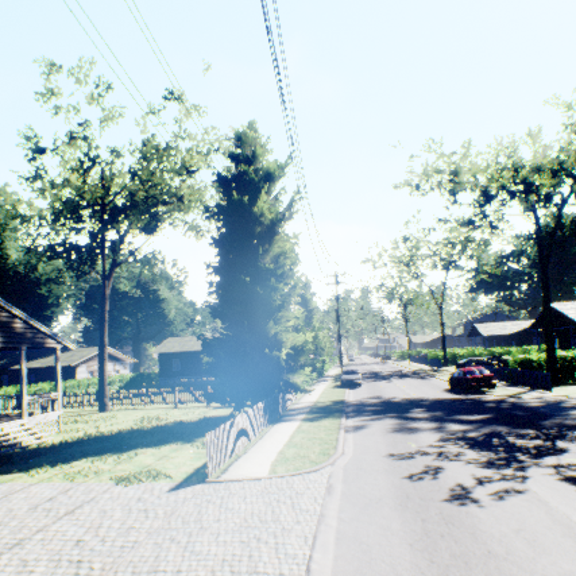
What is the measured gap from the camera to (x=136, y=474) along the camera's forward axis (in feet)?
41.2

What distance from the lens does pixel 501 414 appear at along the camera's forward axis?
19891 millimetres

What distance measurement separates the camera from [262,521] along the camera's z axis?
8296mm

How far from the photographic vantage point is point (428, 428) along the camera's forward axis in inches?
692

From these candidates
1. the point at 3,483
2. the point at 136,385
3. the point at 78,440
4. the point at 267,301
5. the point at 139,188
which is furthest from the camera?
the point at 136,385

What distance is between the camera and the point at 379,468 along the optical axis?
1189 centimetres

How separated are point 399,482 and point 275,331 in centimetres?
1128

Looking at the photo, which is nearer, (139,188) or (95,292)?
(139,188)

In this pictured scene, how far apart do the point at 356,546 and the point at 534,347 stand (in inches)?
2728

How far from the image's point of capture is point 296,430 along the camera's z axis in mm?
17923

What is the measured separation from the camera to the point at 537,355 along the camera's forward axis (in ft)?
108

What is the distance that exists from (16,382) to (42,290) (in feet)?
58.5

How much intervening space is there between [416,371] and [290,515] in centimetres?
5129

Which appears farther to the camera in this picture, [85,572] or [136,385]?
[136,385]

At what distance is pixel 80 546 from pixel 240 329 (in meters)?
14.5

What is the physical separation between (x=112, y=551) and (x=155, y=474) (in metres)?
5.26

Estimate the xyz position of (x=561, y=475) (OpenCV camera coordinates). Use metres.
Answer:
(6.78, 4.72, 10.63)

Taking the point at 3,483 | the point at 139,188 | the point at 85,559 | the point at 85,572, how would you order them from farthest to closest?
the point at 139,188, the point at 3,483, the point at 85,559, the point at 85,572

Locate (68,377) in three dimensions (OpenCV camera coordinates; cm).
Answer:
(-2797, 1152, 5262)

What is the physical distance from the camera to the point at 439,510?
861 centimetres

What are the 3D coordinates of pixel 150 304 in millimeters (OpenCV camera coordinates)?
(-23204, 3106, 71409)

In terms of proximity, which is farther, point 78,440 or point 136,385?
point 136,385

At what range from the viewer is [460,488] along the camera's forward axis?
9904mm
